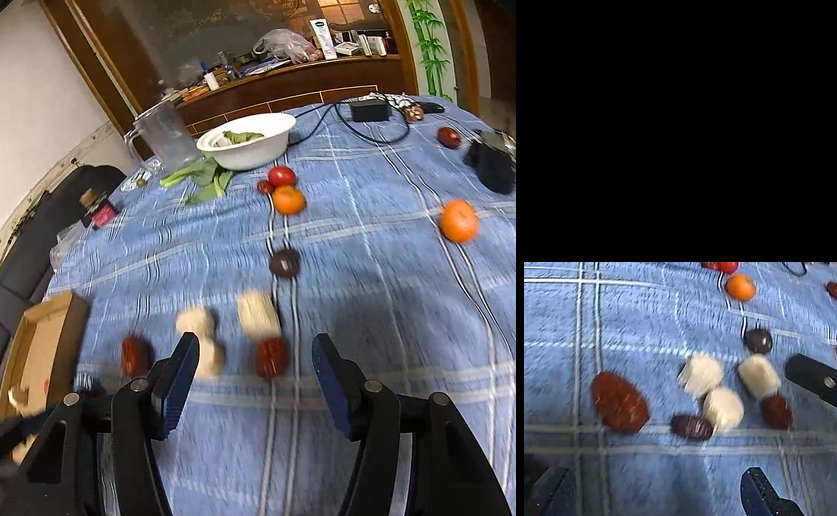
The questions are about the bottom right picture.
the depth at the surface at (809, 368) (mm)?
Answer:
166 mm
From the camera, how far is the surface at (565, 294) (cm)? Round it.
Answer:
23 cm
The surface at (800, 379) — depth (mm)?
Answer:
171 mm
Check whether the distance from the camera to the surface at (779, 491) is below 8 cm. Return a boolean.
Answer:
false
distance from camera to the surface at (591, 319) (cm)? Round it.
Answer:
22 cm
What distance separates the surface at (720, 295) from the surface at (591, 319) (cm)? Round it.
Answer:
15 cm
